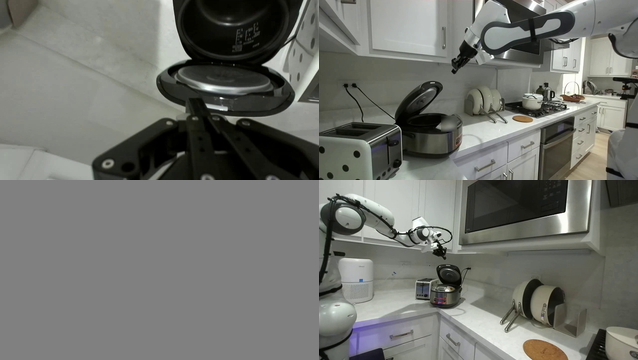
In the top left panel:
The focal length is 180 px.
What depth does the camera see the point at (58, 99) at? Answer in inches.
27.1 in.
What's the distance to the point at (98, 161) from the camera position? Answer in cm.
Its depth is about 8.6 cm.
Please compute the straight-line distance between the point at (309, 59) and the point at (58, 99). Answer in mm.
Roughly 776 mm in a straight line.
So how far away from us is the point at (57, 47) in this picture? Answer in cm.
Estimated at 72.7 cm.
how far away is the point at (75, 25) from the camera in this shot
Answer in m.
The point at (75, 25) sits about 0.777 m away.
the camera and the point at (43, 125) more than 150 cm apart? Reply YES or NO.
NO.
